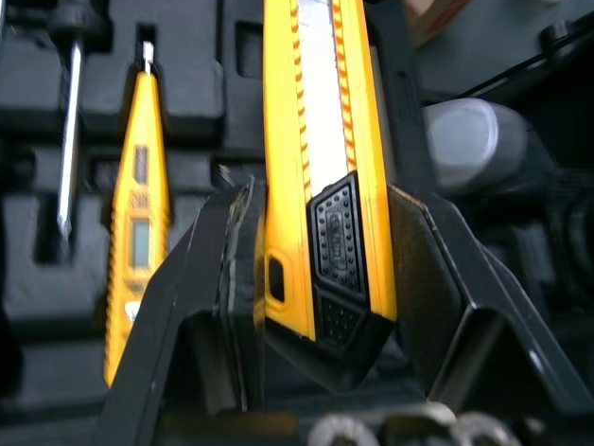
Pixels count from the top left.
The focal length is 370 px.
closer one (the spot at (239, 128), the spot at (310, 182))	spot at (310, 182)
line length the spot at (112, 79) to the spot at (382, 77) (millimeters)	121
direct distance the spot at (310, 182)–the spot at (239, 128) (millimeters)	65
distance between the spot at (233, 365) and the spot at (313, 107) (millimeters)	72
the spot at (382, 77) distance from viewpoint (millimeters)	180
